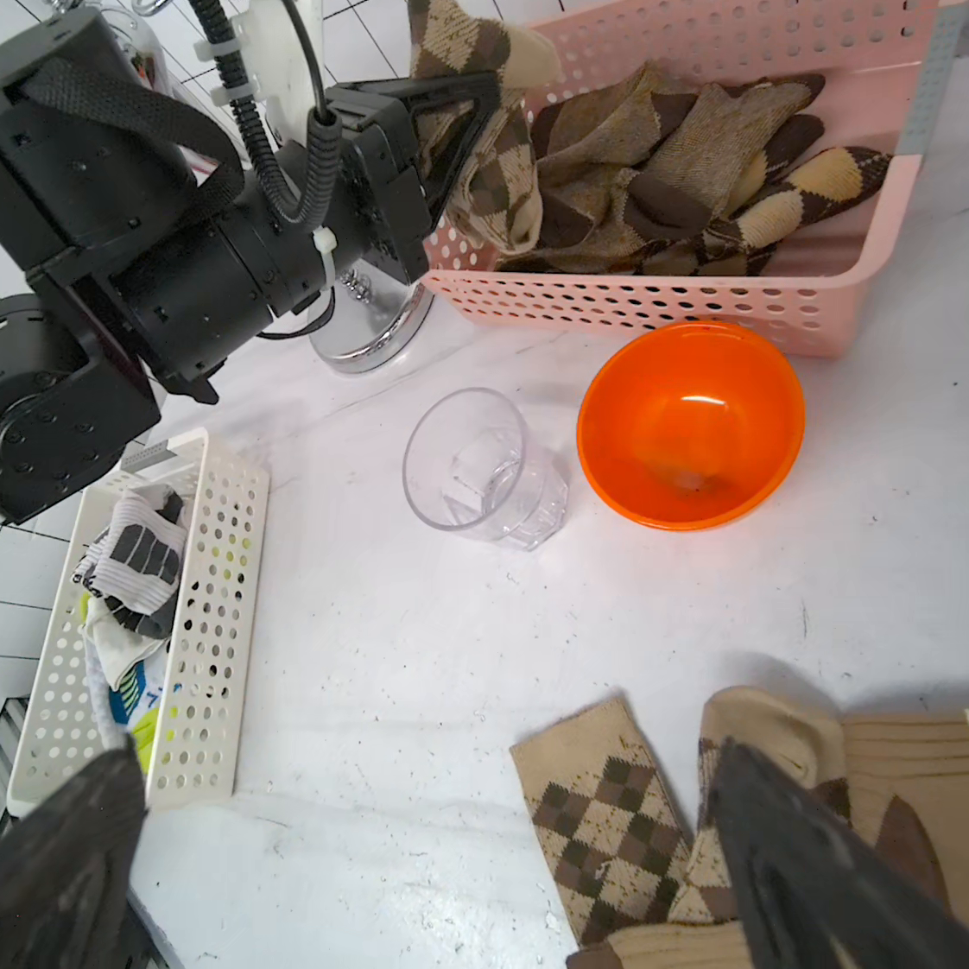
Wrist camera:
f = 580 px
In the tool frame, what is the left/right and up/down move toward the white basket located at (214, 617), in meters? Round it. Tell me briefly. Go 0.18 m left and 0.24 m down.
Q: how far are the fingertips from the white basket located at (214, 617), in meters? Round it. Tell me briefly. Approximately 0.43 m.
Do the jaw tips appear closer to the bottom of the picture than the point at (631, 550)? Yes.
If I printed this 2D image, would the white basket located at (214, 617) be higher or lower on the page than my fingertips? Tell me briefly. The white basket located at (214, 617) is higher in the 2D image.
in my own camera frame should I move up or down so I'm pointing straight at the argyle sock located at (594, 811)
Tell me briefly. In the picture, down.
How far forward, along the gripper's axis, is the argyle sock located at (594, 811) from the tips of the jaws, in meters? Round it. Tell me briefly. Around 0.14 m to go.
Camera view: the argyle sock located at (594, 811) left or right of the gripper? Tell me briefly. Right for the argyle sock located at (594, 811).
